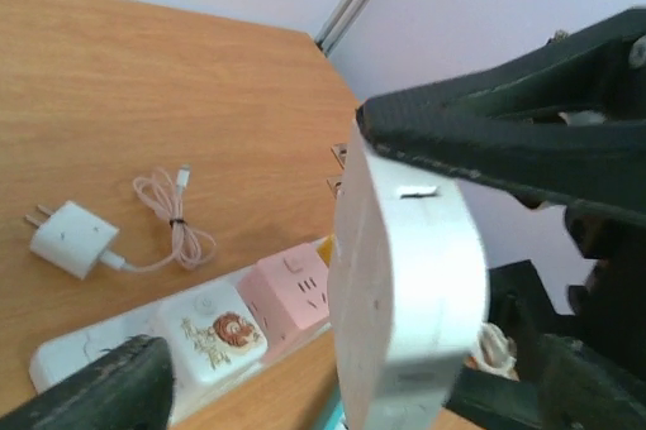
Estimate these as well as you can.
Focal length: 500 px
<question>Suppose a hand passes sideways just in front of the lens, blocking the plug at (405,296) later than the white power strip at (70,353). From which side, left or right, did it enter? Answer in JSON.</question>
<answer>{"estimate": "left"}</answer>
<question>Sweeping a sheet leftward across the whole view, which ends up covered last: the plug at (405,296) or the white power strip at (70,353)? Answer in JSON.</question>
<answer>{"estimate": "the white power strip"}</answer>
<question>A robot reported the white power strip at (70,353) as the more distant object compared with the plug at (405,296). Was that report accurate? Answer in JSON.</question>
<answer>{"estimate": "yes"}</answer>
